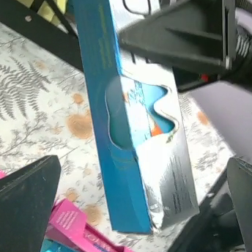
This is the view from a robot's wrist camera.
(1) Give me the range from the camera to the carton at [137, 119].
[A] 0.11 m
[B] 0.19 m
Solution: B
(2) distance the carton at [137, 119] and the spot at pixel [93, 121]
Answer in m. Roughly is fine.
Solution: 0.04 m
(3) In this picture, how far from the camera is the spot at pixel [97, 19]?
[A] 0.20 m
[B] 0.12 m
Solution: A
(4) Find the distance between the spot at pixel [52, 116] and the camera.
[A] 0.44 m
[B] 0.94 m
[C] 2.02 m
[D] 0.20 m
Solution: A
